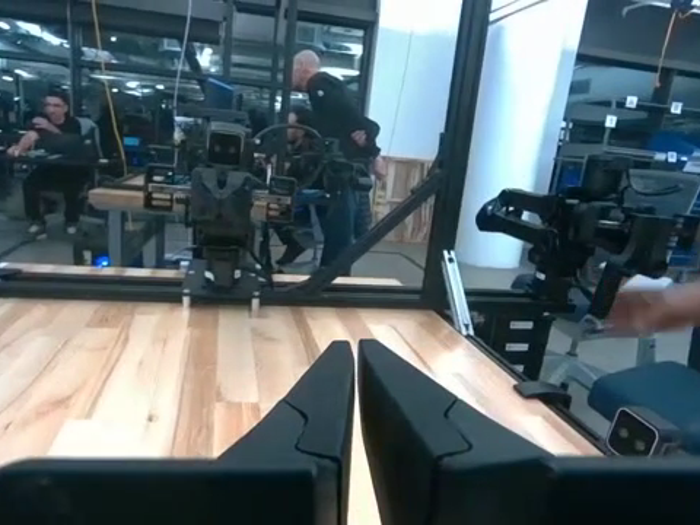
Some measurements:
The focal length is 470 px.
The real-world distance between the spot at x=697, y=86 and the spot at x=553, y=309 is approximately 5.28 m.
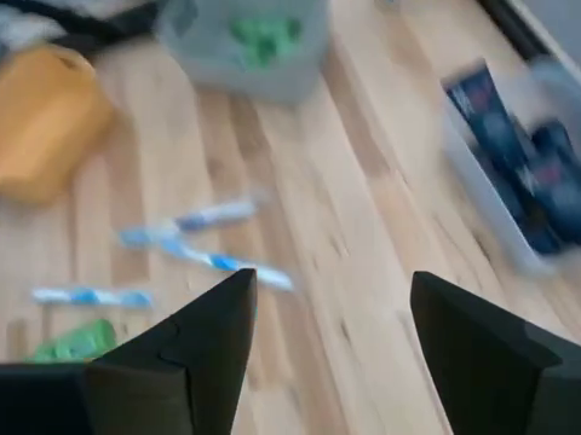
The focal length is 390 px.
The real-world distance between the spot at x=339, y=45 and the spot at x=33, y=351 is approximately 0.53 m.
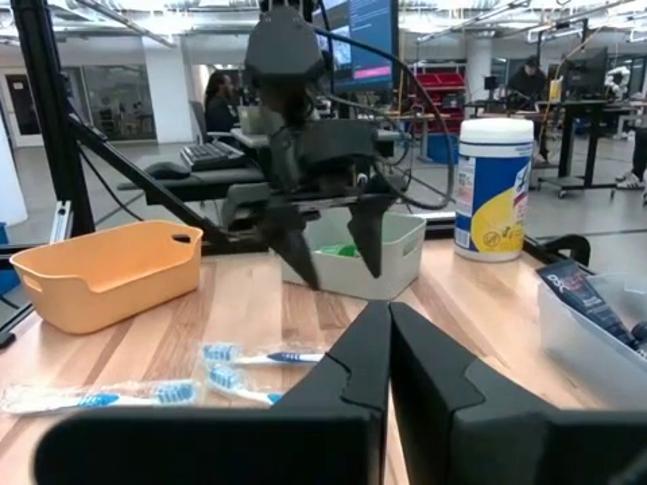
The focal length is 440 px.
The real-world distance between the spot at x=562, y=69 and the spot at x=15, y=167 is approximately 5.16 m.
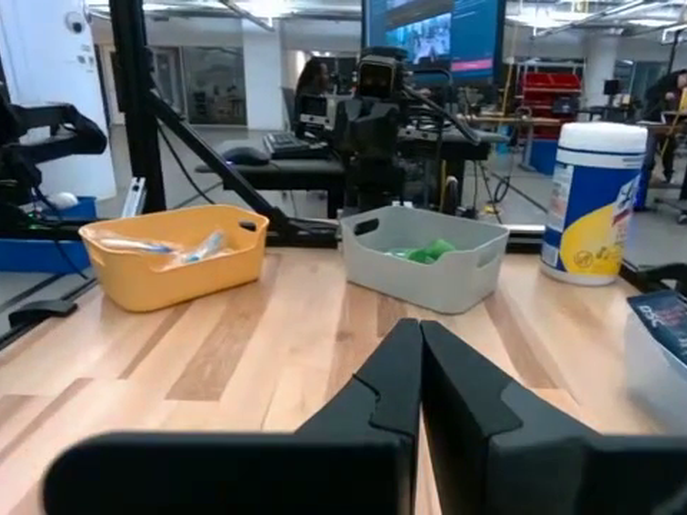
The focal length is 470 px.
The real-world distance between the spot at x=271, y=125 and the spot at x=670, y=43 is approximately 4.11 m.
